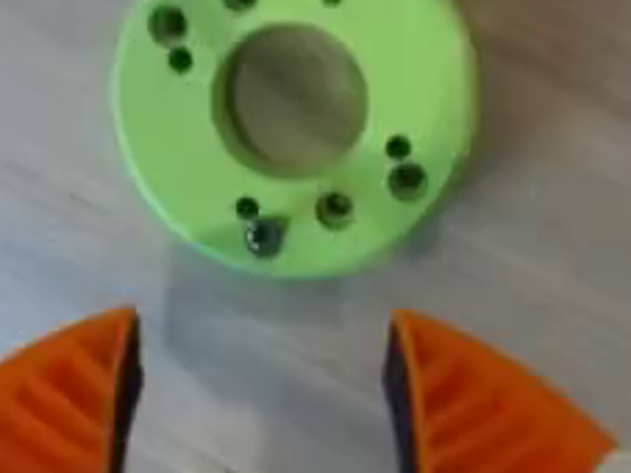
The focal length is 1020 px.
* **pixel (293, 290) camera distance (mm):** 277
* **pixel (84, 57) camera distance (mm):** 267
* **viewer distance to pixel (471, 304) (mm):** 271
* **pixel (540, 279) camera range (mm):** 267
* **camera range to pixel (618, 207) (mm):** 261
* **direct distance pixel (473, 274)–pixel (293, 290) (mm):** 48
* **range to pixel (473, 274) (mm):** 269
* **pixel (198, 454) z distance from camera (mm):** 292
